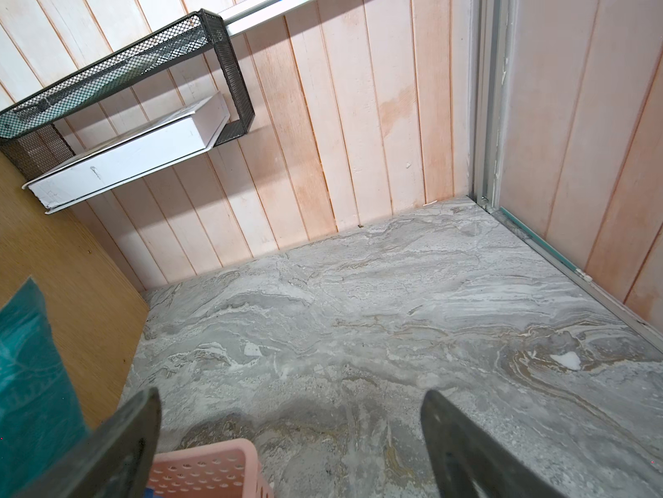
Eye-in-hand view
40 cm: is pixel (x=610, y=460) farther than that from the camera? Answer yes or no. no
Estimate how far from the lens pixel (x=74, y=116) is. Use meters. 0.416 m
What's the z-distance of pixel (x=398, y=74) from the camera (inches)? 18.5 in
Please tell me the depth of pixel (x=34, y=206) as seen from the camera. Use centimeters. 32.7 cm
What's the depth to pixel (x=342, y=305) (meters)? 0.433 m
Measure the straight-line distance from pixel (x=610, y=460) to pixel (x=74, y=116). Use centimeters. 76.8 cm
